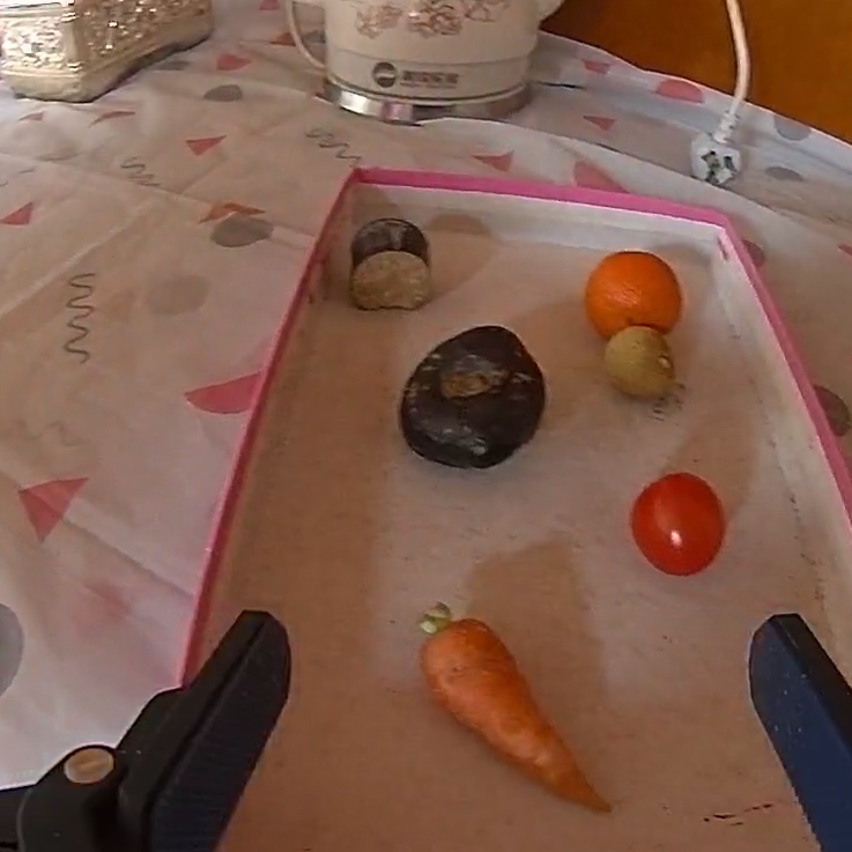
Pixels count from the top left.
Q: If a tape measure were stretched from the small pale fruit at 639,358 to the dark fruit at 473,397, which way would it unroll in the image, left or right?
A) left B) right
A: A)
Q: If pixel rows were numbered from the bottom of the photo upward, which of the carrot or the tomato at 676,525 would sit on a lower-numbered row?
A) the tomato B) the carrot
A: B)
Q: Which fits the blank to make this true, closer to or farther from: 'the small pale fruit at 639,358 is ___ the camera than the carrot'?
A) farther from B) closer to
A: A)
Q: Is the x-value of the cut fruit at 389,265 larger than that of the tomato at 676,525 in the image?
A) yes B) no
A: B)
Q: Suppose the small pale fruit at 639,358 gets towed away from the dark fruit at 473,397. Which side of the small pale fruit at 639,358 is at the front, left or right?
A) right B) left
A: A)
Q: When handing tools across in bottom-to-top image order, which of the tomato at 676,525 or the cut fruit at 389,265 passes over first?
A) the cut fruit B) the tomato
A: B)
